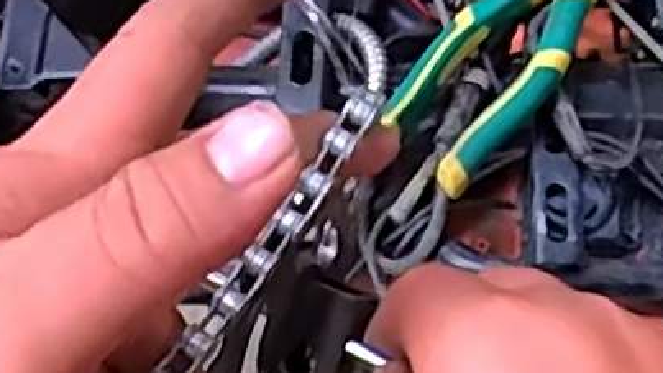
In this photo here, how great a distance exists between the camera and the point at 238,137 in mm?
185

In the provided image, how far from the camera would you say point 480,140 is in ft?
1.518

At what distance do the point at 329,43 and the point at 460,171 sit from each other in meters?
0.110

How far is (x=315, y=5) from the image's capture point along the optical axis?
527mm

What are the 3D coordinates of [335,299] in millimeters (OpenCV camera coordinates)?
(1, 32, 290)

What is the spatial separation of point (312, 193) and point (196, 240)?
92mm

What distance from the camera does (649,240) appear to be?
50.2cm

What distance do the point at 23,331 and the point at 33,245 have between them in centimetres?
1.5

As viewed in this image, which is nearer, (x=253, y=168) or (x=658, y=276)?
(x=253, y=168)

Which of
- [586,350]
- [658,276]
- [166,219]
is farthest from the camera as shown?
[658,276]

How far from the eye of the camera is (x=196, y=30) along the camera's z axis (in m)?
0.236

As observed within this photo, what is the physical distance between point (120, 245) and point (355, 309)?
123 millimetres

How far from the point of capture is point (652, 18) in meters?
0.507

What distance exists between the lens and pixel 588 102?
52.5cm

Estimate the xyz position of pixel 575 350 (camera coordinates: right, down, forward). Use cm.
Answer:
(5.1, 3.5, 21.3)

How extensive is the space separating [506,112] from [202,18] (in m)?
0.254

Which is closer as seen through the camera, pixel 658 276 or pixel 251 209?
pixel 251 209

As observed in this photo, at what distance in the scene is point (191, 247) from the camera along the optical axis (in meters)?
0.179

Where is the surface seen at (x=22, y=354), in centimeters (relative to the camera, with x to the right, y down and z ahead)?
(-5.1, 2.8, 17.7)

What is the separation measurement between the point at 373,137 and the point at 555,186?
22.2cm

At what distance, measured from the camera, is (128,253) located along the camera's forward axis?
0.178 meters

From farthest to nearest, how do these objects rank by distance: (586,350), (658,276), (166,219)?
(658,276) > (586,350) > (166,219)
